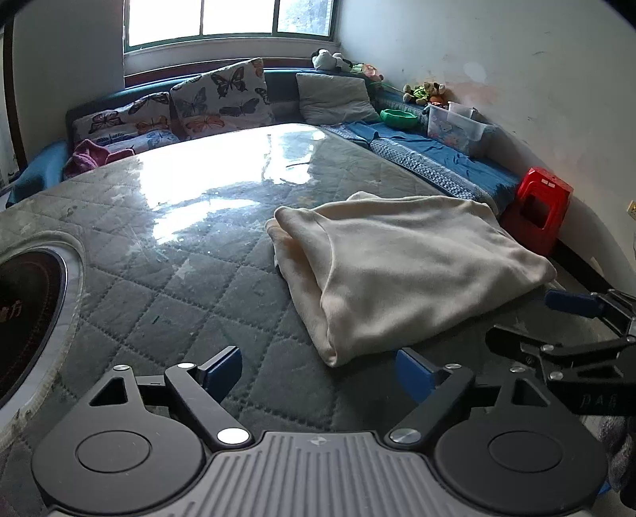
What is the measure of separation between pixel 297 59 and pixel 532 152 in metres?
2.017

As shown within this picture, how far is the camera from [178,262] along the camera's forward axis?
24.6 cm

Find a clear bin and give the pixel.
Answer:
[457, 127]

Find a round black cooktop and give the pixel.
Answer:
(28, 318)

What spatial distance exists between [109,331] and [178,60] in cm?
259.2

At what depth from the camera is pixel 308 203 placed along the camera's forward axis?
0.339 m

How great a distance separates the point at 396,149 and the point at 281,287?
60.97 inches

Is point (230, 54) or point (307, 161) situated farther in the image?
point (230, 54)

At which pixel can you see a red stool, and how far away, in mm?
(541, 207), 1306 mm

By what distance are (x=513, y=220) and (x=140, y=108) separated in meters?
2.238

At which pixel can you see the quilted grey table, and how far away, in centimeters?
(179, 286), 22.5 centimeters

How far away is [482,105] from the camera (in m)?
1.559

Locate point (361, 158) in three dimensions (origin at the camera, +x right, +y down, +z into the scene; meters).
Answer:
(0.072, -0.206, 0.469)

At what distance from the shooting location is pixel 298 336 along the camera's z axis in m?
0.201

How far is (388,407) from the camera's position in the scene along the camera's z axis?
0.548ft

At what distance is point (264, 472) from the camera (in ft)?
0.153

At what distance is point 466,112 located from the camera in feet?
4.945

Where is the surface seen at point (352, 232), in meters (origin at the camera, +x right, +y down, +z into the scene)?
(0.029, -0.042, 0.258)

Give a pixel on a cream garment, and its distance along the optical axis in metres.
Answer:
[406,263], 0.231 metres

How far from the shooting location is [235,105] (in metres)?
1.539

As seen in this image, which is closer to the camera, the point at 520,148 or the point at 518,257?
the point at 518,257

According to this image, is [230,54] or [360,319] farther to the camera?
[230,54]
